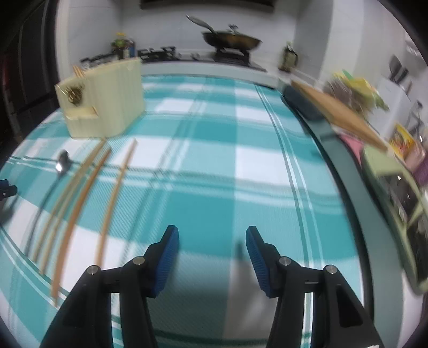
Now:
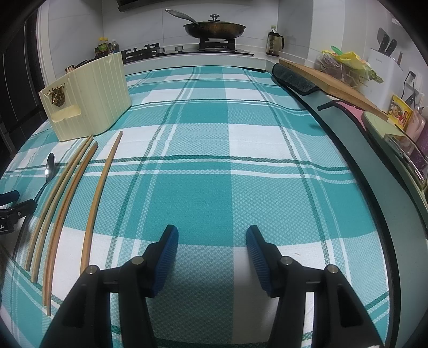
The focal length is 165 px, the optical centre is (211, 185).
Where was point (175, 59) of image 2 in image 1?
[190, 66]
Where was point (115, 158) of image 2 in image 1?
[129, 166]
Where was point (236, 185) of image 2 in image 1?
[237, 206]
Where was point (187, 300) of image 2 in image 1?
[189, 300]
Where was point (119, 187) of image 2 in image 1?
[133, 196]
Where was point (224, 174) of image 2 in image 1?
[228, 196]
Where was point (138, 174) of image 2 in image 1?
[151, 186]
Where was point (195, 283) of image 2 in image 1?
[196, 286]
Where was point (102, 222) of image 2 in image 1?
[116, 227]
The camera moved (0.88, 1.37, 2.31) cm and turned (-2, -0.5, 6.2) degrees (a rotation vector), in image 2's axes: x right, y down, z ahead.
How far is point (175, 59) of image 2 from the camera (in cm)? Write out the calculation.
Same point in image 1: (190, 66)
Lens distortion: too large to triangulate
Depth ≈ 48.3 cm
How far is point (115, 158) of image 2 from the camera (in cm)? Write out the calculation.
Same point in image 1: (129, 166)
Lens distortion: too large to triangulate
Depth ≈ 18.0 cm
